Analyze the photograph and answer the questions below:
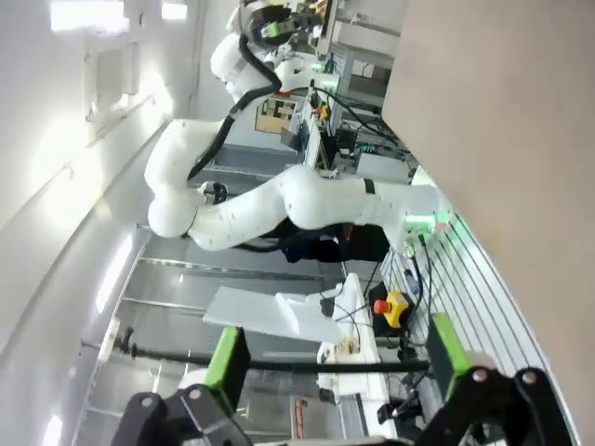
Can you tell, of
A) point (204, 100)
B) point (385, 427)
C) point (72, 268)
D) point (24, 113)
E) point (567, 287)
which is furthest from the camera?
point (204, 100)

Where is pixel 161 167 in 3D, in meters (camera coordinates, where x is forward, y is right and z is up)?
(0.735, -0.301, 0.151)

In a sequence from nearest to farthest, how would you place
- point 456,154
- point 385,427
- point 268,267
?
point 456,154
point 385,427
point 268,267

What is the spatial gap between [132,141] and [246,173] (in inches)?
82.28

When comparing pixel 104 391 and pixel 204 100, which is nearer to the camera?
pixel 104 391

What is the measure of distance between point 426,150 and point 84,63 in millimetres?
2550

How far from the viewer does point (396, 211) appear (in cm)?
77.5

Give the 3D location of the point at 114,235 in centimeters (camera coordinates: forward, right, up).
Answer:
(330.5, -189.6, -2.5)

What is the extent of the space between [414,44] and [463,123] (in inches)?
11.27

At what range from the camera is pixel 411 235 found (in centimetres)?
79.4

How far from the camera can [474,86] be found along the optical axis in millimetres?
433

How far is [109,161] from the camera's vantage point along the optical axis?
2.838 meters

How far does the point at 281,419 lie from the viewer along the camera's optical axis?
2.493m

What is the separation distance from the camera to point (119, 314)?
10.071ft

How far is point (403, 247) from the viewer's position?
82.8 cm

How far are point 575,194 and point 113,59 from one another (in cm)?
324.2

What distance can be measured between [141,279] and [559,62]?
12.694 ft

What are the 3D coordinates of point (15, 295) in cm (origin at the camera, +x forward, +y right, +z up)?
(165.7, -180.6, -41.1)

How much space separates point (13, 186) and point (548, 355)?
2.382 metres

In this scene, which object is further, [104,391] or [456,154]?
[104,391]

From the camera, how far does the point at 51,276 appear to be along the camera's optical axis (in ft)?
7.064

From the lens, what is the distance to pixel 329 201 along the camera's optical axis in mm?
768

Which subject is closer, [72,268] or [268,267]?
[72,268]
